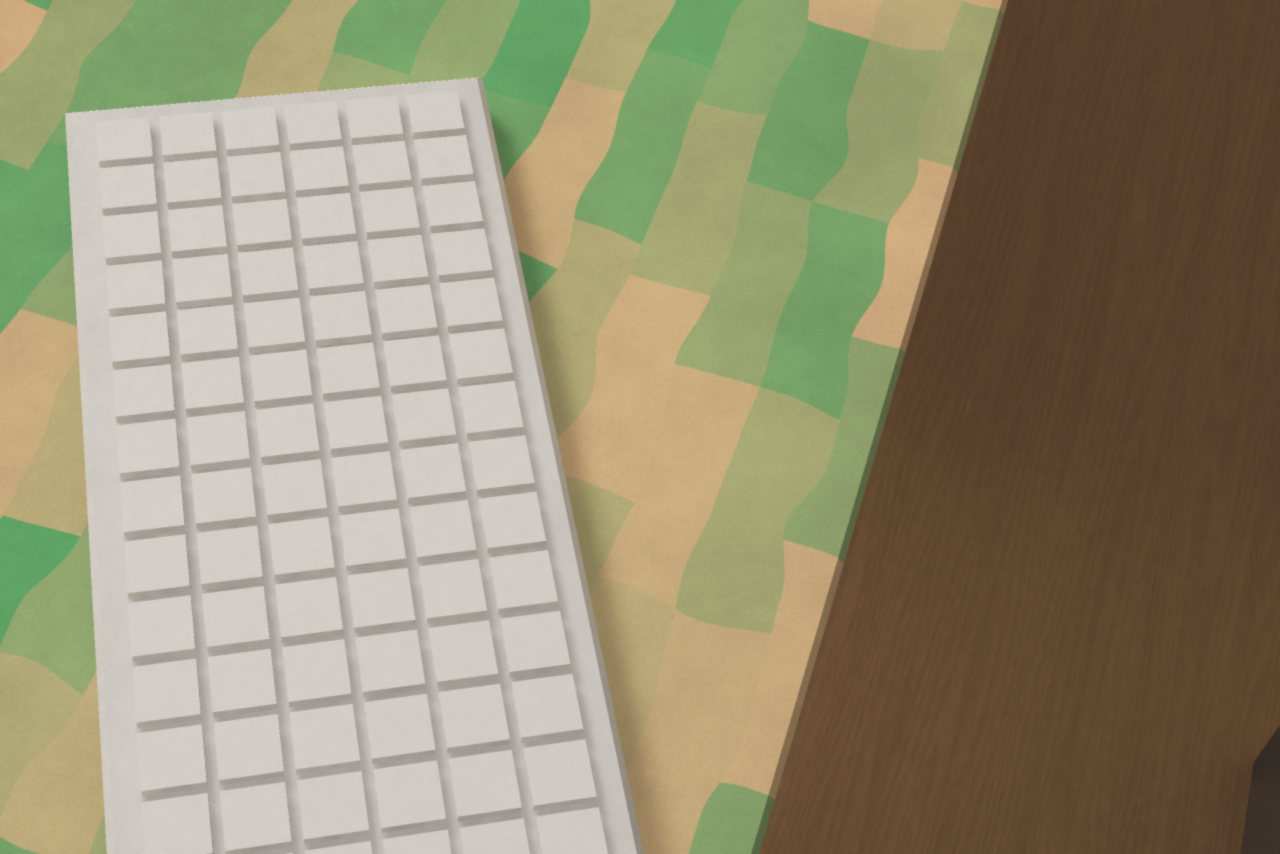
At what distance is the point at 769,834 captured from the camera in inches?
52.05

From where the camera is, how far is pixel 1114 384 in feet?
5.078

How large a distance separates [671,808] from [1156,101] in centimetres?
129.6

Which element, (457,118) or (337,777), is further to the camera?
(457,118)

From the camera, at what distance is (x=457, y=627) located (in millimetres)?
552

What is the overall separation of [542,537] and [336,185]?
0.138m

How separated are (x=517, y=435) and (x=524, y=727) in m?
0.093

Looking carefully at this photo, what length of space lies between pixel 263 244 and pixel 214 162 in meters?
0.035

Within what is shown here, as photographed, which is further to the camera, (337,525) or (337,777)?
(337,525)

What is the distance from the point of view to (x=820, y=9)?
719mm

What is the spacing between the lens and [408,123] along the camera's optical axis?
0.656m

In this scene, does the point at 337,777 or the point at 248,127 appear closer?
the point at 337,777

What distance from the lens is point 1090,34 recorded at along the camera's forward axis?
5.765ft

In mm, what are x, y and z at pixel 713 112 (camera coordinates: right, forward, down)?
(24, 688, -103)

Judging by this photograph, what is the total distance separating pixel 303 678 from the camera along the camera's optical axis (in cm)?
54.0

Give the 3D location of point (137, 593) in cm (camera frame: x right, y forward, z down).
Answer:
(-13.2, 55.1, 4.4)

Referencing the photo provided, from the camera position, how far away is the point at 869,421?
62.1cm
